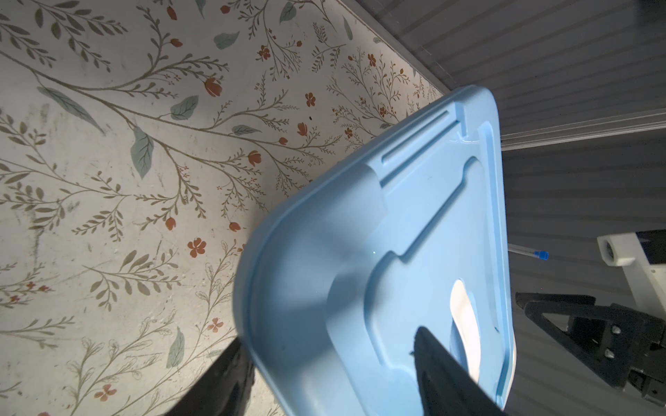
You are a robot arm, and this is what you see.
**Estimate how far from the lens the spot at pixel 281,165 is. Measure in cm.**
28.4

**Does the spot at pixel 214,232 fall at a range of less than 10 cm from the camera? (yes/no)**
No.

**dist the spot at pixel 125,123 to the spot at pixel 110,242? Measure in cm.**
9.3

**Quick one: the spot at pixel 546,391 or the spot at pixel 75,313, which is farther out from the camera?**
spot at pixel 546,391

